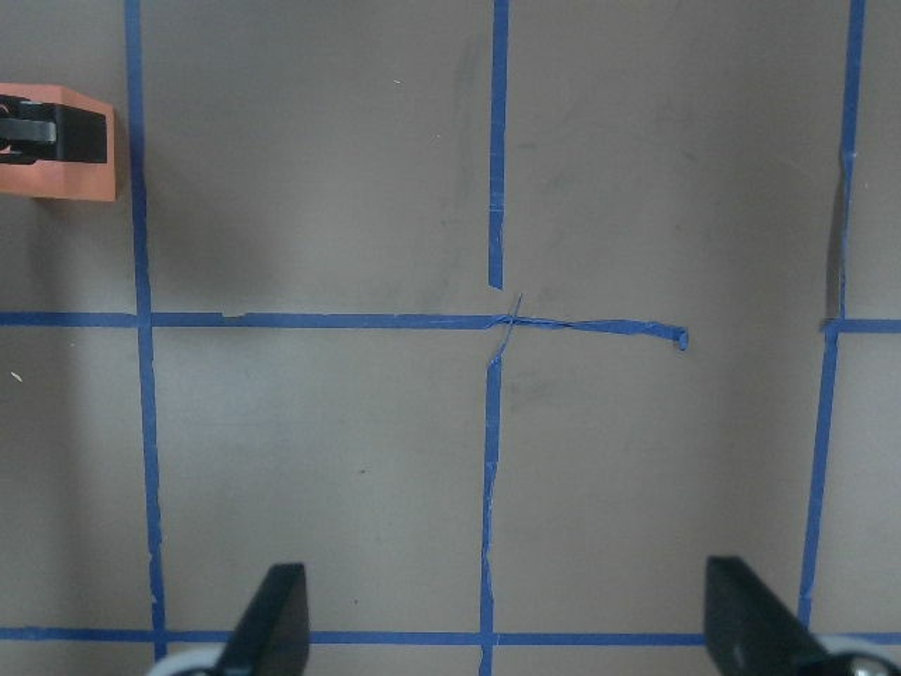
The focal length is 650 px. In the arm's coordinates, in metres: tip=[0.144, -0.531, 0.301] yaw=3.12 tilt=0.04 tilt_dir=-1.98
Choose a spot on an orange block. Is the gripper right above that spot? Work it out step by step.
Orange block: at (42, 179)
Spot straight below the gripper: (468, 392)
Gap right in the picture: about -0.248 m
Gap up in the picture: about 0.144 m
Picture right, in the arm's axes = (cos(yaw), sin(yaw)) = (cos(3.12), sin(3.12)) = (-1.000, 0.022)
Picture up, in the arm's axes = (-sin(yaw), cos(yaw)) = (-0.022, -1.000)
Move = gap right * picture right + gap up * picture up = -0.248 * (-1.000, 0.022) + 0.144 * (-0.022, -1.000) = (0.245, -0.149) m
Goal = tip + move = (0.144, -0.531) + (0.245, -0.149) = (0.389, -0.680) m
Distance to move = sqrt(0.245^2 + (-0.149)^2) = 0.287 m
Lined up (within 0.02 m)? 0.287 >= 0.02, so no
